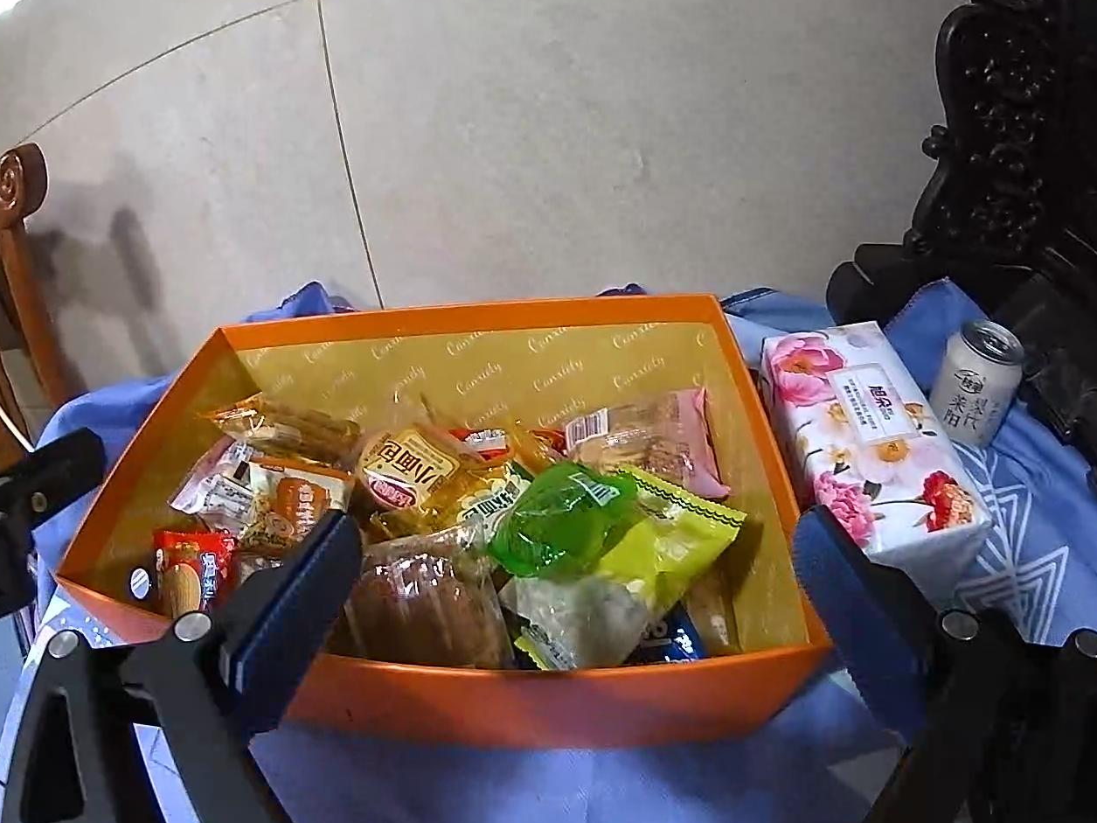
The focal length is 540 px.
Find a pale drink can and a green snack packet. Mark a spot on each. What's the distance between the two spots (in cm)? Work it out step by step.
Pale drink can: pixel (982, 366), depth ≈ 29.1 cm
Green snack packet: pixel (569, 512), depth ≈ 20.1 cm
Gap across the image ≈ 28.1 cm
Depth gap = 29.1 − 20.1 = 9.0 cm
Straight-line distance = √(gap across the image² + depth gap²) = √(28.1² + 9.0²) = 29.5 cm
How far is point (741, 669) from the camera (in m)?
0.14
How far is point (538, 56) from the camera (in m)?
0.34
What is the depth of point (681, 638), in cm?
20.9
